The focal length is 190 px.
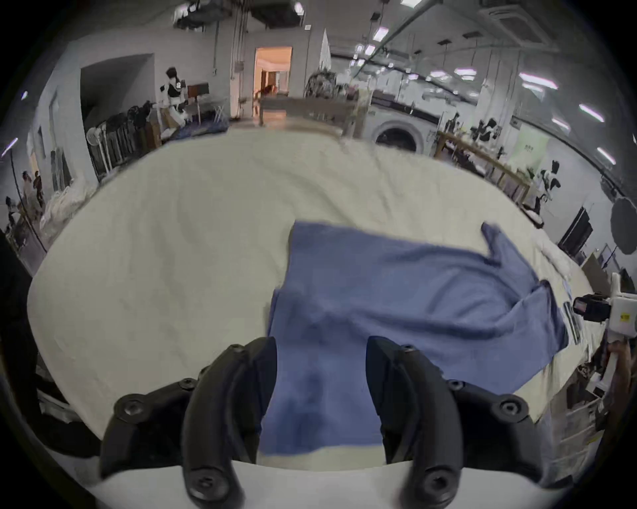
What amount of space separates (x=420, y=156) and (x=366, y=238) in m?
0.81

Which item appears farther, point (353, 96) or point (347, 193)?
point (353, 96)

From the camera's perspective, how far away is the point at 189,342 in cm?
15.6

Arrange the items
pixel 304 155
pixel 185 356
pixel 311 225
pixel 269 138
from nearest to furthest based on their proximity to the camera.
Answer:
pixel 185 356
pixel 311 225
pixel 304 155
pixel 269 138

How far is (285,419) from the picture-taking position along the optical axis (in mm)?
128

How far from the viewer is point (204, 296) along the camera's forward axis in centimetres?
19.4

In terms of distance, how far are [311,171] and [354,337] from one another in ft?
1.28

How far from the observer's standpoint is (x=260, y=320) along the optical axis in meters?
0.19

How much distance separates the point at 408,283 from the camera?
0.818 ft

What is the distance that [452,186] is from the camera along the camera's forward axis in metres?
0.57

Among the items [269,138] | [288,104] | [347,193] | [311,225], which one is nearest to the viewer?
[311,225]

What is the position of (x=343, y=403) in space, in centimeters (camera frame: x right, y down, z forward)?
(2.4, 14.3, 14.5)

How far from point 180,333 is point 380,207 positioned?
395 mm

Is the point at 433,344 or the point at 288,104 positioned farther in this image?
the point at 288,104

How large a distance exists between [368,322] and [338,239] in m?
0.13

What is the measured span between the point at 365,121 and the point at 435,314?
143.1 centimetres

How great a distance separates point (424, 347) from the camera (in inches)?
7.46

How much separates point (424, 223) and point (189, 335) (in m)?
0.44

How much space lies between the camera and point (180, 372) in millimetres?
133

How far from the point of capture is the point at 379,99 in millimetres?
1006

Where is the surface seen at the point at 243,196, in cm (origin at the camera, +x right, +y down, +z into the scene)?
(-14.2, -11.2, 33.0)

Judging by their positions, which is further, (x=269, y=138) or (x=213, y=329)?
(x=269, y=138)

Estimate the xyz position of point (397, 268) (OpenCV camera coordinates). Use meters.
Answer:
(0.117, 0.021, 0.263)
